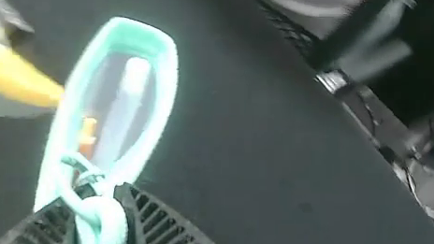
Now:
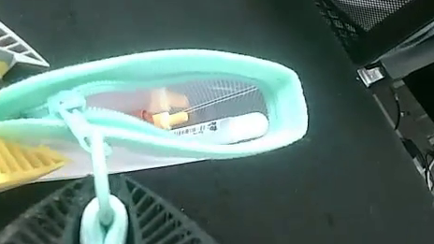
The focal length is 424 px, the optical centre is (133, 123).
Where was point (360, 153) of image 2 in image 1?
[330, 148]
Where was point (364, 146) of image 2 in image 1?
[333, 141]
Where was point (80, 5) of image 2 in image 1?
[57, 33]
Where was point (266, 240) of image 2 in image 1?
[251, 235]
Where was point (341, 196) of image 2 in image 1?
[318, 189]
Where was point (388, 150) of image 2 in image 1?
[356, 144]
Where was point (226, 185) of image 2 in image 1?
[209, 186]
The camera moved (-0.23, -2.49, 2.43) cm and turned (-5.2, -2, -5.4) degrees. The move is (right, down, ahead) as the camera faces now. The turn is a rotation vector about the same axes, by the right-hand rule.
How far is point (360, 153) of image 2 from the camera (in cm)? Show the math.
Match in image 1: (330, 148)
Lens distortion: small
With the camera's turn undone = (330, 148) rotated by (5.2, 2, 5.4) degrees = (346, 129)
Parallax in y = 129 − 153 = -24 px
Pixels from centre = 129 − 123 = 6 px
Depth = (focal length × move down − pixels from centre × move ahead) / parallax = (424 × (-2.49) − 6 × 2.43) / (-24) = (-1055.76 − 14.58) / (-24) = -1070.34 / (-24) = 44.6 cm
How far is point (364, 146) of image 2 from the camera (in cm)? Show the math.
Match in image 1: (333, 141)
Lens distortion: small
With the camera's turn undone = (333, 141) rotated by (5.2, 2, 5.4) degrees = (350, 122)
Parallax in y = 122 − 146 = -24 px
Pixels from centre = 122 − 123 = -1 px
Depth = (focal length × move down − pixels from centre × move ahead) / parallax = (424 × (-2.49) − (-1) × 2.43) / (-24) = (-1055.76 − (-2.43)) / (-24) = -1053.33 / (-24) = 43.9 cm
